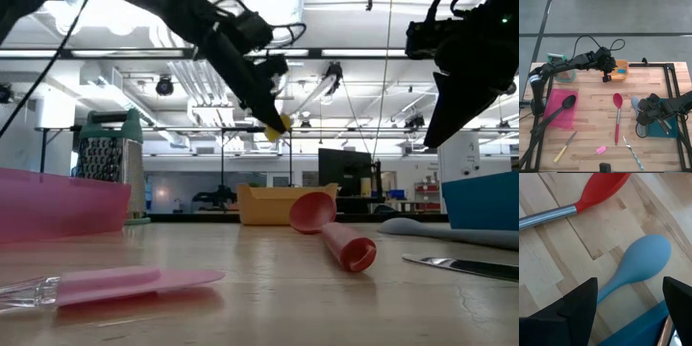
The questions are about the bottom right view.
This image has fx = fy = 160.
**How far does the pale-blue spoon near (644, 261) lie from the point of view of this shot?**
0.213 m

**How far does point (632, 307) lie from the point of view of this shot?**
0.209 m

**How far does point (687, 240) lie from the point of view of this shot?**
0.239 m

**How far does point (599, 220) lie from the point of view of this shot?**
0.231 m

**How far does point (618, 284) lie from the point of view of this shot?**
0.208 m

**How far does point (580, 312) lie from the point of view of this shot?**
0.070 m

